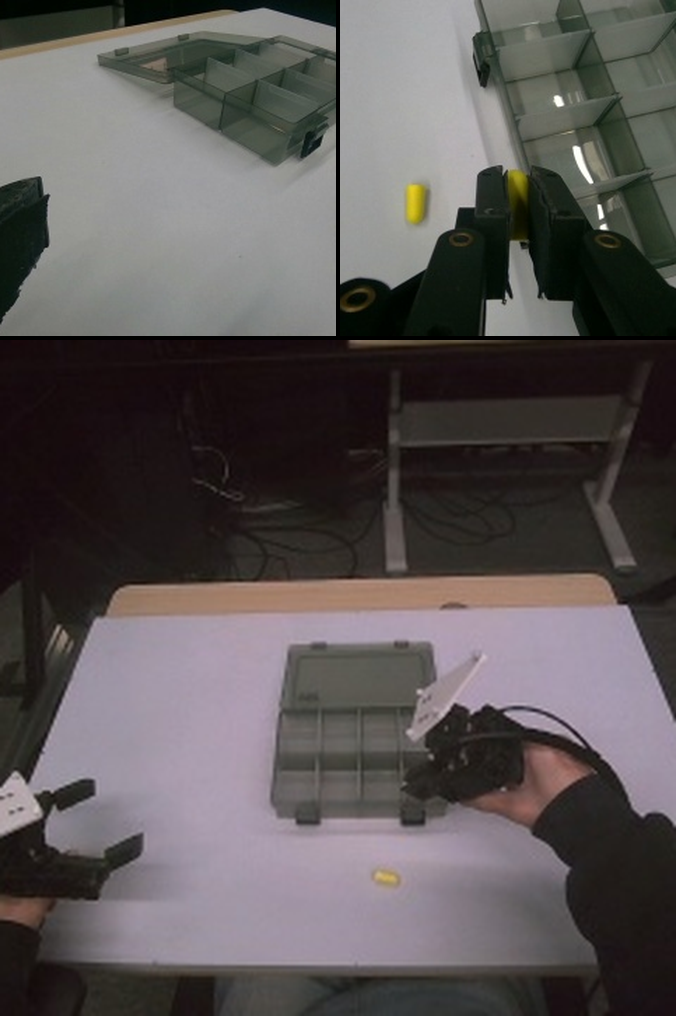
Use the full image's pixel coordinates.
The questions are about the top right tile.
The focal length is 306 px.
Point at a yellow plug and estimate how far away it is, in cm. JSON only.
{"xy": [518, 203], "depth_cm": 8.7}
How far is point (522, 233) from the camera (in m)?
0.09
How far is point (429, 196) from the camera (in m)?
0.21
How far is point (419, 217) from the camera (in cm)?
19.3
